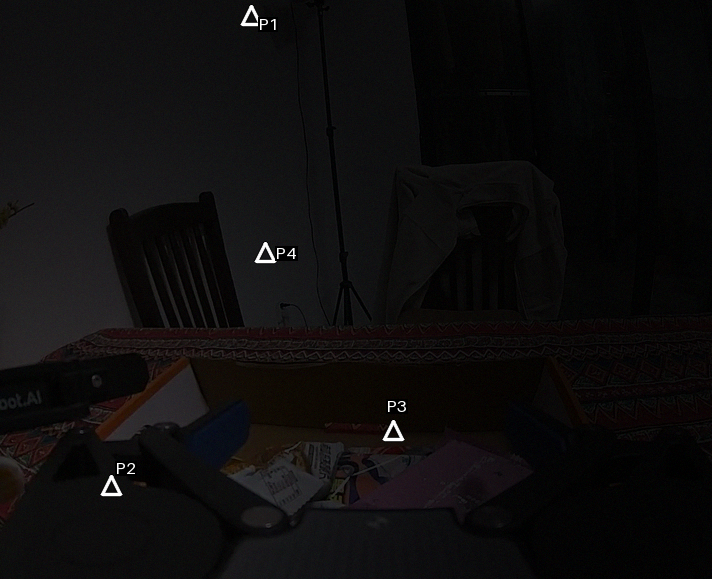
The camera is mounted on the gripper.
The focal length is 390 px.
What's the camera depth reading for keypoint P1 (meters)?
Looks like 1.279 m.
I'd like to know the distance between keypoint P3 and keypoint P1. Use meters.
Around 1.643 m.
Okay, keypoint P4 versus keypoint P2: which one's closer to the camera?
Keypoint P2 is closer to the camera.
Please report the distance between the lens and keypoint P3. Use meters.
It's roughly 0.318 m from the lens.
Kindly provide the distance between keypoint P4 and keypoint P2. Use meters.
I get 1.385 m.
